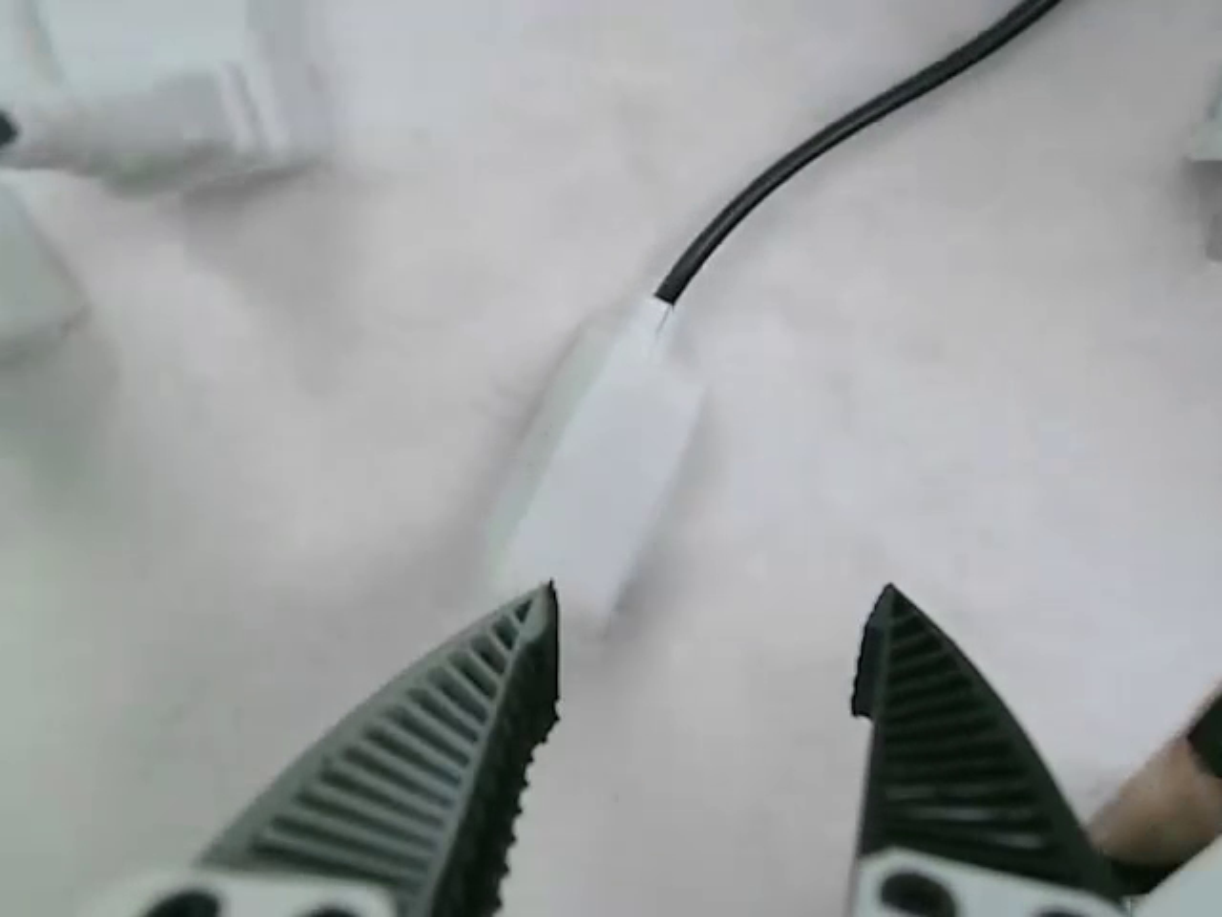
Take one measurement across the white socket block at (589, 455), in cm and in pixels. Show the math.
Real size ≈ 3.1 cm
Opposite edges: (529, 430), (669, 490)
Apparent size = √((669 − 529)² + (490 − 430)²) = 152 px
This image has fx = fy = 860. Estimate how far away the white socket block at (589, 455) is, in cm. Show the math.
Distance = focal length × real size / apparent size = 860 × 3.1 / 152 = 17.5 cm
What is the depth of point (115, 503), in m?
0.177
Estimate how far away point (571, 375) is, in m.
0.165
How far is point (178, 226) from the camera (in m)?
0.156
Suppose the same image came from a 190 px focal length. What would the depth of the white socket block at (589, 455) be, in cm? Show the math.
Distance = focal length × real size / apparent size = 190 × 3.1 / 152 = 3.9 cm
